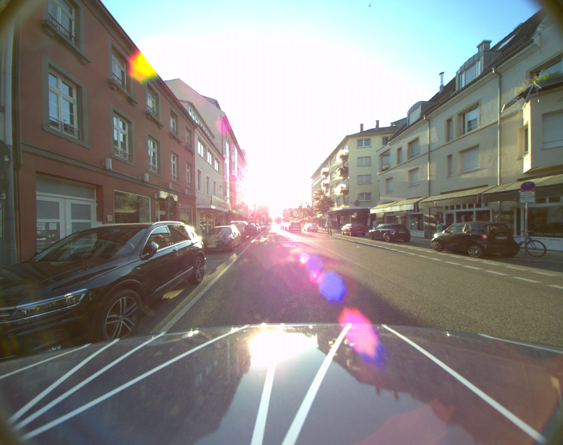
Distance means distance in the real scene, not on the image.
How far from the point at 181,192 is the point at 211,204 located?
10.8 ft

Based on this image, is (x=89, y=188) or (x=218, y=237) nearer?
(x=89, y=188)

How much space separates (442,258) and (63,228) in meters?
14.8

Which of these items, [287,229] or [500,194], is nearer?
[500,194]

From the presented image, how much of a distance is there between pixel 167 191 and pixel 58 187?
592 centimetres

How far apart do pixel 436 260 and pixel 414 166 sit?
13.5 meters

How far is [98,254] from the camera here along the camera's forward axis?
13.2 ft

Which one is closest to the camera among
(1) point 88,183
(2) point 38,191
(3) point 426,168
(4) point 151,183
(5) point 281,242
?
(2) point 38,191

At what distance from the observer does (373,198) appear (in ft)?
110

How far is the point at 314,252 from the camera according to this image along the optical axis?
10.3 meters

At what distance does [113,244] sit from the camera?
3929 millimetres

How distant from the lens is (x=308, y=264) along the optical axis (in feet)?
24.7

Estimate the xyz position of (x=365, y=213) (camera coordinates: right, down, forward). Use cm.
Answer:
(1414, -187, 3370)

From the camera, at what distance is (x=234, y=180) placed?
33.6m

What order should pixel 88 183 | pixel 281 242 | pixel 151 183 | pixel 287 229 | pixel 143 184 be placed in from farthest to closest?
pixel 287 229, pixel 281 242, pixel 151 183, pixel 143 184, pixel 88 183

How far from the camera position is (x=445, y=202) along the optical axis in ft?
45.3

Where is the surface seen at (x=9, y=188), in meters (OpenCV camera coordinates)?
(-6.76, -0.90, 4.89)

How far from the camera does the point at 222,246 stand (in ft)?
34.2

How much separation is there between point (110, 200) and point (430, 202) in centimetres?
1958

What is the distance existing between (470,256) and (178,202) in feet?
54.6

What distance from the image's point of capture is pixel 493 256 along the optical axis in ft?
30.1

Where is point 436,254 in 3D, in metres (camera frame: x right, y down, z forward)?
(7.91, 1.53, 10.16)
